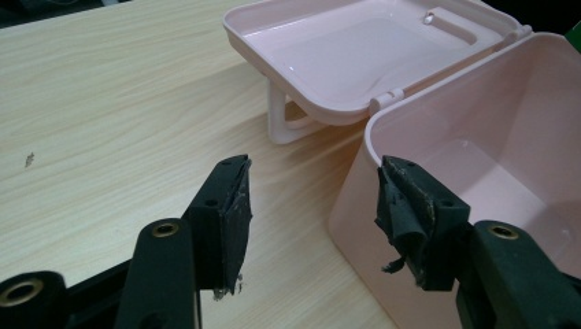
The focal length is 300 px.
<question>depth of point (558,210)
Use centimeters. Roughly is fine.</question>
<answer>Approx. 28 cm.</answer>
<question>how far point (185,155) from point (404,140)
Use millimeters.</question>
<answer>Approx. 198 mm.</answer>
